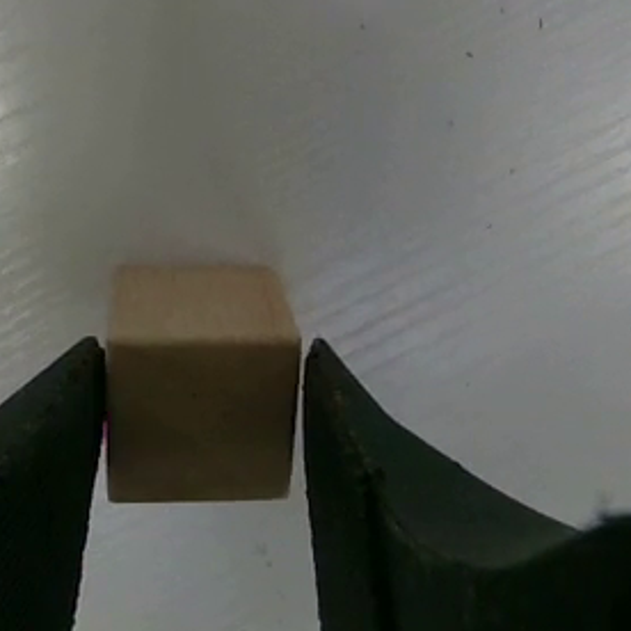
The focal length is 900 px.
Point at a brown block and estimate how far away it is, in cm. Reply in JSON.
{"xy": [202, 337], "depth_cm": 13.5}
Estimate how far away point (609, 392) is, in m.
0.18
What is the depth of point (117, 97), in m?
0.15
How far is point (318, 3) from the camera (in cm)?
14.7
